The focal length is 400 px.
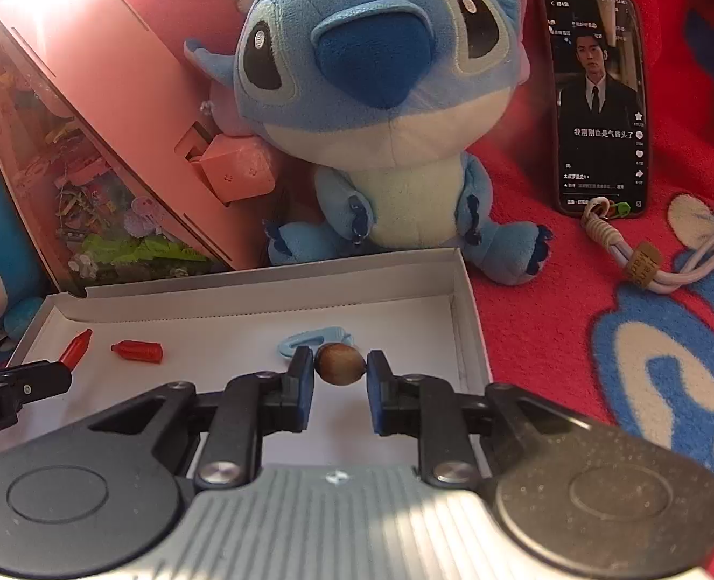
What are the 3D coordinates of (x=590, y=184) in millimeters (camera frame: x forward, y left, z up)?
(238, -163, 70)

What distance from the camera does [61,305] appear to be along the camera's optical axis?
251 millimetres

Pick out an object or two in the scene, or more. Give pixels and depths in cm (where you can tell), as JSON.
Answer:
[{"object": "phone", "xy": [597, 101], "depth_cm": 21.4}, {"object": "Stitch plush", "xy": [382, 96], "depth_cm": 14.6}, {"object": "light blue clip", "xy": [314, 339]}, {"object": "brown bead", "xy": [341, 363], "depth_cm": 14.1}, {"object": "red blanket", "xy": [613, 349], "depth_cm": 17.3}]

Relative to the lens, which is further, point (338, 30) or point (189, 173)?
point (189, 173)

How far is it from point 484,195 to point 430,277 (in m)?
0.053

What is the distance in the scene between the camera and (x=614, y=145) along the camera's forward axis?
22.3 centimetres

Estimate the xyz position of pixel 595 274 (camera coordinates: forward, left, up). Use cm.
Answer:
(20.8, -14.2, 0.7)

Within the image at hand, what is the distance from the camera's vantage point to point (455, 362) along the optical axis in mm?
190

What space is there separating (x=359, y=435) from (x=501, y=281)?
0.114m

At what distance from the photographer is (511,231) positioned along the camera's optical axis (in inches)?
8.14

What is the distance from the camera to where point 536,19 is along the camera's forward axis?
0.203 m

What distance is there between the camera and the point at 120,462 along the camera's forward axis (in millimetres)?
54

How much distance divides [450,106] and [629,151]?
0.165m

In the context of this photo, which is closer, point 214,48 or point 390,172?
point 390,172

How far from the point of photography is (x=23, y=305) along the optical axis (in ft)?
0.814

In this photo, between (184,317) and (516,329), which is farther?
(184,317)

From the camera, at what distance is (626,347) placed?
0.561ft

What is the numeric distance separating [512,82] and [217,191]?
17.5cm
